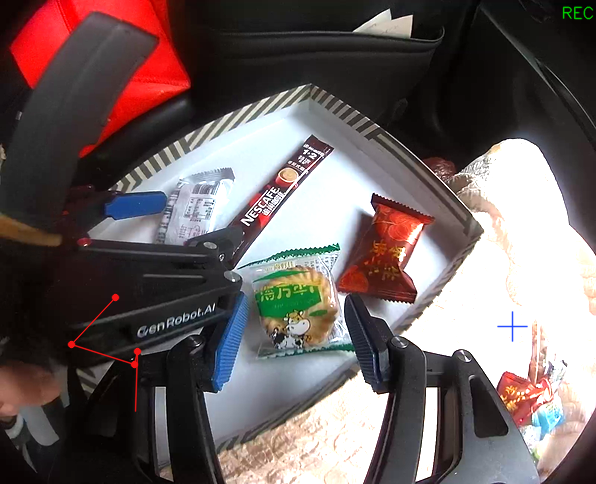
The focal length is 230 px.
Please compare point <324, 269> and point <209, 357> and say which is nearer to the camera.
point <209, 357>
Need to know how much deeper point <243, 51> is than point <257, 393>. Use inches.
0.9
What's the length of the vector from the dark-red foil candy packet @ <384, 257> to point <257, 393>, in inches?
4.7
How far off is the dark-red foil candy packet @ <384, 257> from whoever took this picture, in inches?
5.3
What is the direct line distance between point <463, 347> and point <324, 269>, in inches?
4.8
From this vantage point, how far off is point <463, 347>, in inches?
4.7
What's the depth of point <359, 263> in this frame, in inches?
5.7
